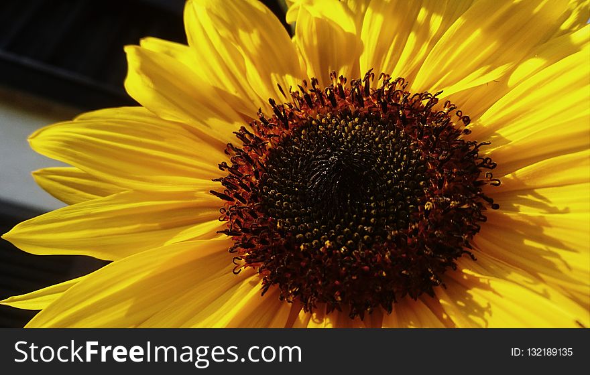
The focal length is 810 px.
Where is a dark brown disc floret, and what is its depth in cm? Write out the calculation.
Position in the image: (354, 194)
Opposite edges: (221, 218), (495, 166)
Size in the image = sqrt((495 - 221)**2 + (218 - 166)**2) = 279 px
Real size ~ 8.3 cm
Depth = focal length * real size / size in the image = 810 * 8.3 / 279 = 24.1 cm
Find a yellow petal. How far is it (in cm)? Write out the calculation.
Position in the image: (135, 286)
Opposite edges: (29, 325), (230, 244)
Size in the image = sqrt((230 - 29)**2 + (325 - 244)**2) = 217 px
Real size ~ 6.5 cm
Depth = focal length * real size / size in the image = 810 * 6.5 / 217 = 24.3 cm
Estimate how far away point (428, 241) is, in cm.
23.5
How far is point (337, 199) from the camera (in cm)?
23.6
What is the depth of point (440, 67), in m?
0.247
